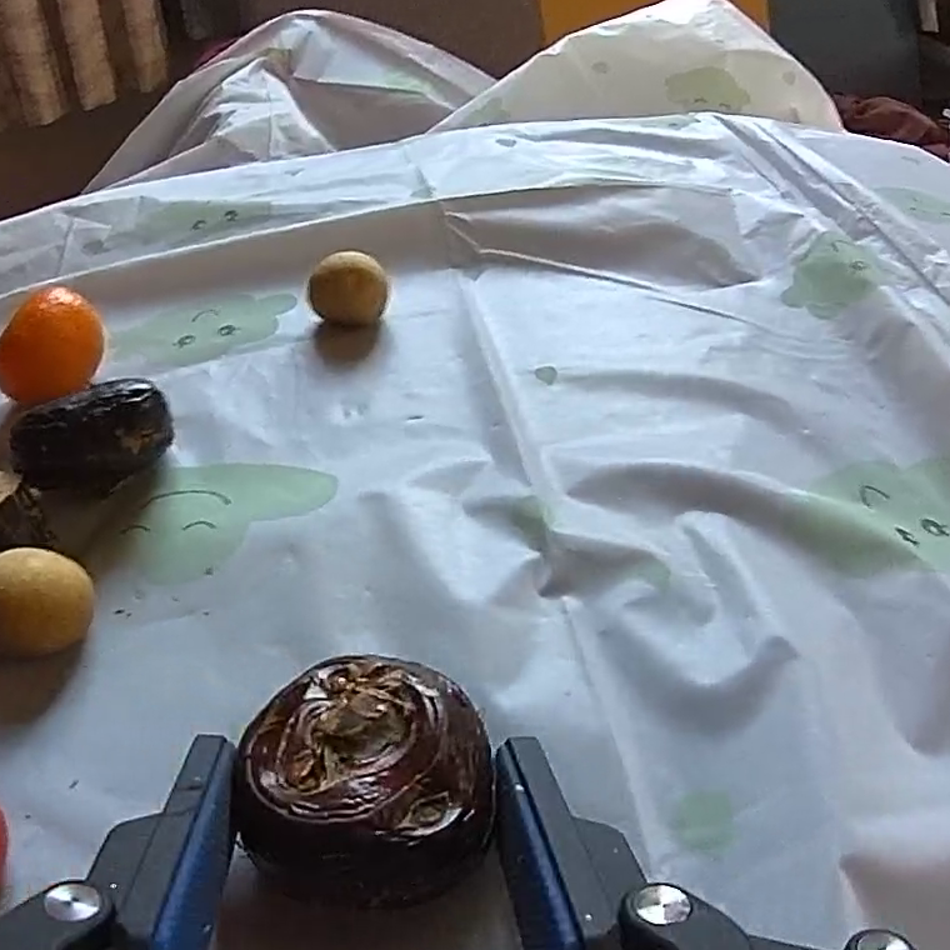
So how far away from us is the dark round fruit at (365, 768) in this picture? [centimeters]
Its depth is about 10.8 cm.
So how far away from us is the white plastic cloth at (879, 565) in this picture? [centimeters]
Its depth is about 14.4 cm.
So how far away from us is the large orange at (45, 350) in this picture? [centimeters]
Its depth is about 22.2 cm.
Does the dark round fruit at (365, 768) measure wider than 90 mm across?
no
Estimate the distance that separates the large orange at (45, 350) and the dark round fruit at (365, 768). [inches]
Just about 7.0 in.
